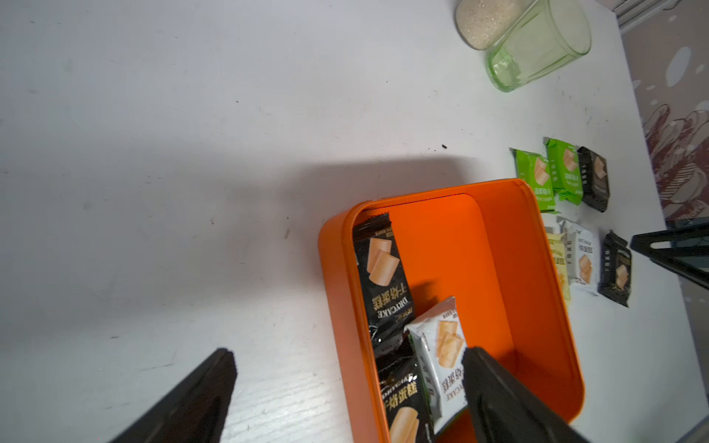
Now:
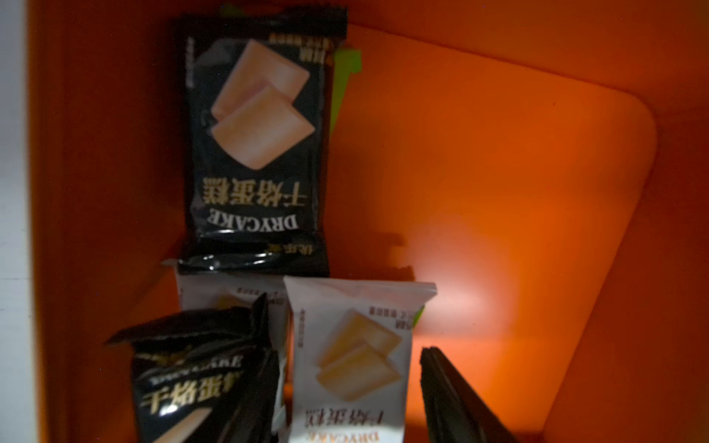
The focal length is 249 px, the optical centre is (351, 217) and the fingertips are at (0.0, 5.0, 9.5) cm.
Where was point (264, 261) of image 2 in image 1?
[398, 324]
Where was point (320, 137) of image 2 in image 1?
[400, 261]
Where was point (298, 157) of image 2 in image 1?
[398, 273]
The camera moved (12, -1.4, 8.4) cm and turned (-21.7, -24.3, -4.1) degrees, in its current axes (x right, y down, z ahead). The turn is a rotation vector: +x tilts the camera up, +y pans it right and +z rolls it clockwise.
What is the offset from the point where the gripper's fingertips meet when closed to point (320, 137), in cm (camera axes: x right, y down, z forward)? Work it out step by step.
In image 1: (400, 261)
Lens distortion: small
Without the rotation = (400, 261) rotated by (21.7, 24.3, 4.1) degrees = (529, 172)
Disparity in x = 529 - 320 = 209 px
Pixels from centre = 529 - 351 = 178 px
Depth = (focal length · move right - pixels from centre · move ahead) / disparity = (249 · 12 - 178 · 8.4) / 209 = (2988 - 1495.2) / 209 = 1492.8 / 209 = 7.1 cm
Right of the camera ≈ -0.9 cm
Down from the camera ≈ -2.1 cm
From the fingertips = (right, down, depth) - fingertips = (-0.9, -2.1, 7.1) - (0.0, 5.0, 9.5) = (-0.9, -7.1, -2.4) cm
Between the fingers? no
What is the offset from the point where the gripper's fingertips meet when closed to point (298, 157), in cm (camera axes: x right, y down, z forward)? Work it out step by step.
In image 1: (398, 273)
Lens distortion: small
Without the rotation = (398, 273) rotated by (21.7, 24.3, 4.1) degrees = (523, 186)
Disparity in x = 523 - 298 = 225 px
Pixels from centre = 523 - 351 = 172 px
Depth = (focal length · move right - pixels from centre · move ahead) / disparity = (249 · 12 - 172 · 8.4) / 225 = (2988 - 1444.8) / 225 = 1543.2 / 225 = 6.9 cm
Right of the camera ≈ -1.5 cm
Down from the camera ≈ -1.5 cm
From the fingertips = (right, down, depth) - fingertips = (-1.5, -1.5, 6.9) - (0.0, 5.0, 9.5) = (-1.5, -6.5, -2.6) cm
Between the fingers? no
